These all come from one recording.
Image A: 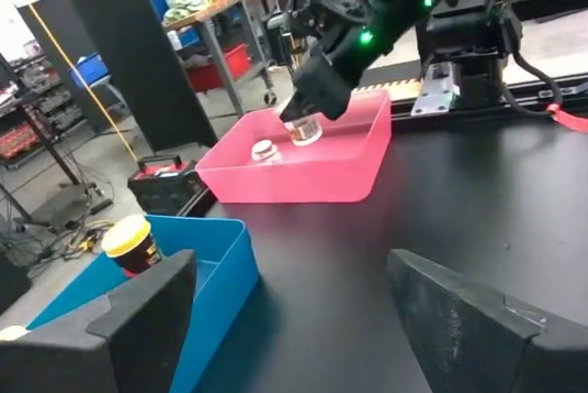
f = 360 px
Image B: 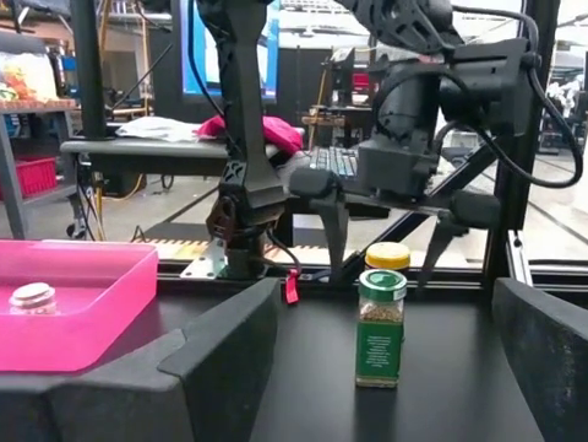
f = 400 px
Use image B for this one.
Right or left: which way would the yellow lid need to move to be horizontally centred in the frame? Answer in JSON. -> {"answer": "left"}
